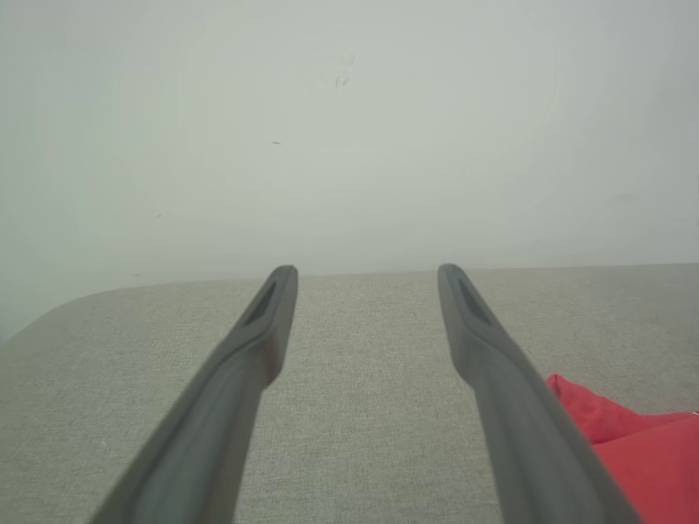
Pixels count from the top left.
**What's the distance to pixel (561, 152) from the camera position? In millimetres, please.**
596 millimeters

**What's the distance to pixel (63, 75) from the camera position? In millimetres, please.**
541 millimeters

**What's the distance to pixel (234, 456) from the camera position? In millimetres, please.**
67 millimeters

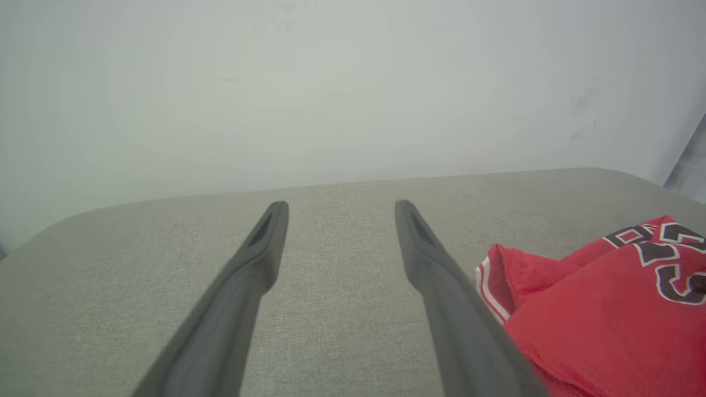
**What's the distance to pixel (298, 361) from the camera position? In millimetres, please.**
200 millimeters

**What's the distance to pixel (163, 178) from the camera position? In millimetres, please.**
580 millimeters

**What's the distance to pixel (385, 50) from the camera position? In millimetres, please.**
543 millimeters

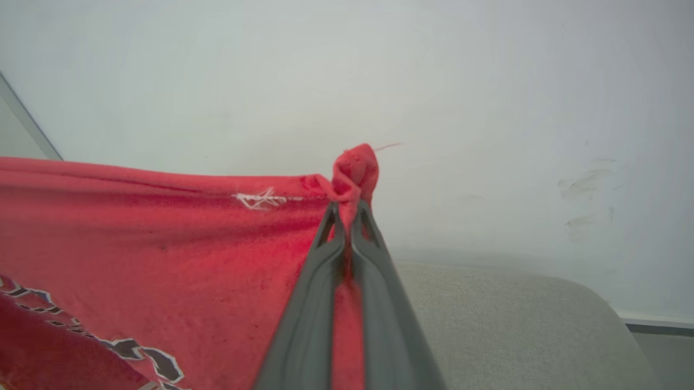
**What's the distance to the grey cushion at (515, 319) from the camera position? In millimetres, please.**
396 millimeters

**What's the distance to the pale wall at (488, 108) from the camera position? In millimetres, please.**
458 millimeters

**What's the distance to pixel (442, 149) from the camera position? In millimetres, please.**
519 millimeters

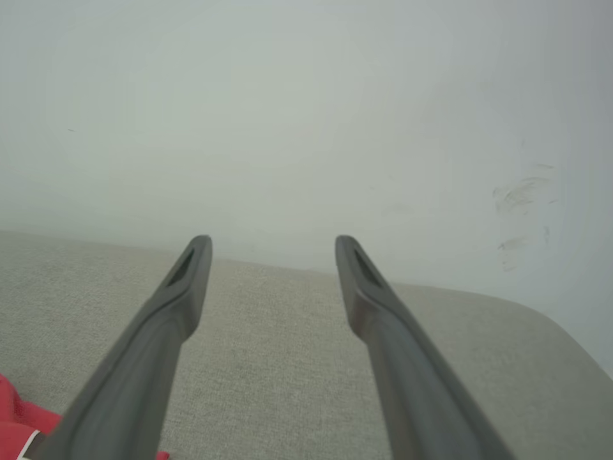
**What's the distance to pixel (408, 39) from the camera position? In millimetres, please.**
488 millimeters

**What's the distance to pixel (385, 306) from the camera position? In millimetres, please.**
80 millimeters

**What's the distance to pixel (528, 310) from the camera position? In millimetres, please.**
481 millimeters

